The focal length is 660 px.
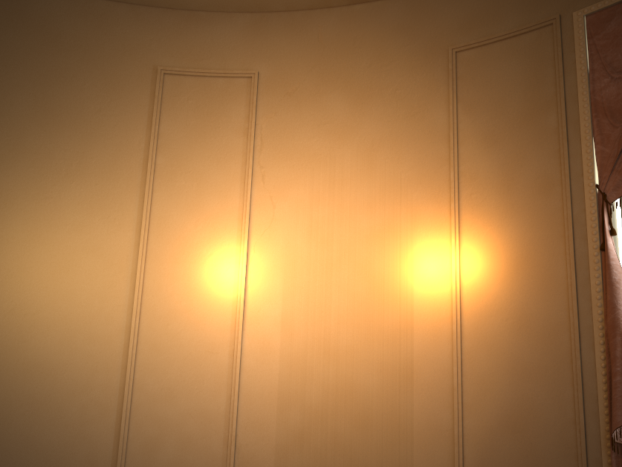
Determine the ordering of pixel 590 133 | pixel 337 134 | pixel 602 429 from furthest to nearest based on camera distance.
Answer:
pixel 337 134 → pixel 590 133 → pixel 602 429

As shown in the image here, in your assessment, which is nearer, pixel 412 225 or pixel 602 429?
pixel 602 429

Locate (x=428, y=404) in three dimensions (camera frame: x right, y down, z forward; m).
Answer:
(0.68, 0.98, 3.75)

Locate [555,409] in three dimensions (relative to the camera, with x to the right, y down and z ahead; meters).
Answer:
(1.28, 0.92, 3.39)

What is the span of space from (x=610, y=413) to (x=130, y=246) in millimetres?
2998

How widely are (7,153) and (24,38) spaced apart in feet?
2.73

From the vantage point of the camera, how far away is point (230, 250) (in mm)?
4354

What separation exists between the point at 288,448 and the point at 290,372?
1.48ft

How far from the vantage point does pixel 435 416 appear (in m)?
3.72

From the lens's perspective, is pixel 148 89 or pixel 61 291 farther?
pixel 148 89

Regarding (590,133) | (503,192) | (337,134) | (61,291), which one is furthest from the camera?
(337,134)

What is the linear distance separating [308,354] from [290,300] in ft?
1.20

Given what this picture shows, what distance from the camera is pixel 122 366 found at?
4.12 m

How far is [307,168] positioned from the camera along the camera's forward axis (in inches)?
175

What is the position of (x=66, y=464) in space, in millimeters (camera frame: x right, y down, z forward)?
(-1466, 1383, 3914)

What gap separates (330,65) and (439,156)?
1.07 m

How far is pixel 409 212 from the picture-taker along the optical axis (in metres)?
4.13

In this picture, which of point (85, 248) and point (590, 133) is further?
point (85, 248)

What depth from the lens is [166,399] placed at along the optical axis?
408 centimetres

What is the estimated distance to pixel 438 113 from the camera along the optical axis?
4.23 m

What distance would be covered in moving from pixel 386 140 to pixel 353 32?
876mm

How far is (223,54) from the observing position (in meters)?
4.76

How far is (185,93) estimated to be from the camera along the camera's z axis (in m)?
4.67
